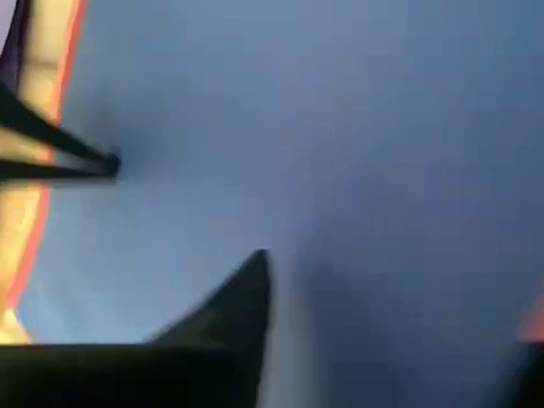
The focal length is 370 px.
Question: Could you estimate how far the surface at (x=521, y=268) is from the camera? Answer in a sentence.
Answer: The estimated depth of the surface at (x=521, y=268) from the camera is 104 mm.

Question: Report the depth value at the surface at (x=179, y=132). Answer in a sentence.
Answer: The camera is separated from the surface at (x=179, y=132) by 162 mm.

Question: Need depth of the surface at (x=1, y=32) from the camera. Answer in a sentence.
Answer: The surface at (x=1, y=32) sits 216 mm from the camera.

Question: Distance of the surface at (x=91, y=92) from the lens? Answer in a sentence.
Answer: The camera is separated from the surface at (x=91, y=92) by 188 mm.

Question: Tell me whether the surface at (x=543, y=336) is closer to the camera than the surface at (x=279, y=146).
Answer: Yes

